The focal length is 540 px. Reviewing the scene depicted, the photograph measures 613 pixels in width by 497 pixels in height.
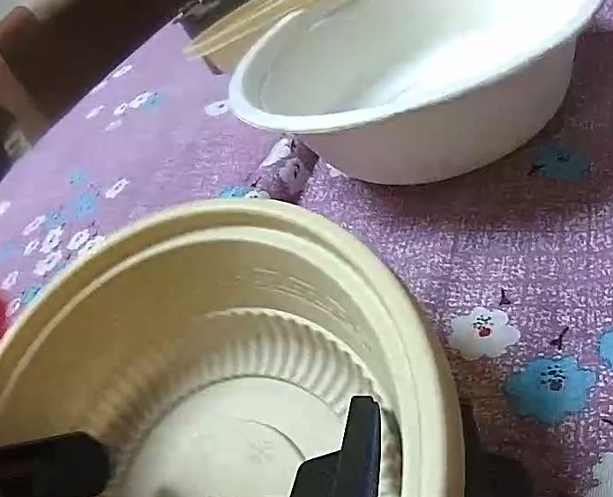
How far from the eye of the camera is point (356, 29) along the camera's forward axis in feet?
0.803

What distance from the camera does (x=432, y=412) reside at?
0.084 meters

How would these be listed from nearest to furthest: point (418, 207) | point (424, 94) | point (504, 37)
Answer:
point (424, 94)
point (418, 207)
point (504, 37)

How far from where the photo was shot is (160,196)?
30.1 centimetres

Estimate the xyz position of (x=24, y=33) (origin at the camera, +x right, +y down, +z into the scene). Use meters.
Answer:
(-0.757, -0.554, 1.201)

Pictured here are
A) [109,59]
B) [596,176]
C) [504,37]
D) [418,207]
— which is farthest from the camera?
[109,59]

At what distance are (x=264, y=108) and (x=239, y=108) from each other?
0.012m

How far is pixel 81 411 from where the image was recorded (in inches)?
6.16

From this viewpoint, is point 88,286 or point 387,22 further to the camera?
point 387,22

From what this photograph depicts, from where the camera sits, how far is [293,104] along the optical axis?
219 mm

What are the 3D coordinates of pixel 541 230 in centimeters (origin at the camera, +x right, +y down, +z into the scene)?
(7.2, -0.6, 15.7)

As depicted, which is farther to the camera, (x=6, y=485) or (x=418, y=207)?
(x=418, y=207)

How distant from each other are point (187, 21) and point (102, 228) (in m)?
0.175

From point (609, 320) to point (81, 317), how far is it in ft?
0.499

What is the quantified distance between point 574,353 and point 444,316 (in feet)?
0.134

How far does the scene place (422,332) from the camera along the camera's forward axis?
95mm

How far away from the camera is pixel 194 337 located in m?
0.163

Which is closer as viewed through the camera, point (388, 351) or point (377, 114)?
point (388, 351)

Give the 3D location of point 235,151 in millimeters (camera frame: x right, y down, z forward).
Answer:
(-39, -52, 289)

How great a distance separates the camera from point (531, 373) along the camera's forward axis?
128 mm

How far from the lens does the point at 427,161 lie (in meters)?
0.171

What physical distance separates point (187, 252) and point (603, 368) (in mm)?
116
